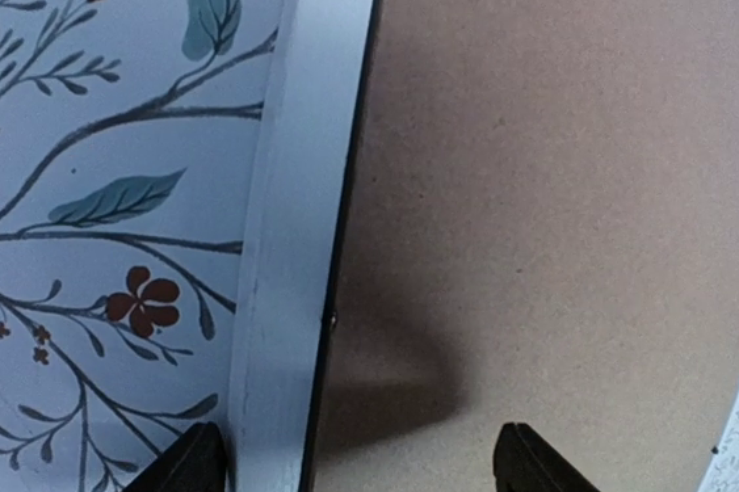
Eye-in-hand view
What's the fingertip-to-target distance if the target is the board at column 559, row 176? 0.090 metres away.
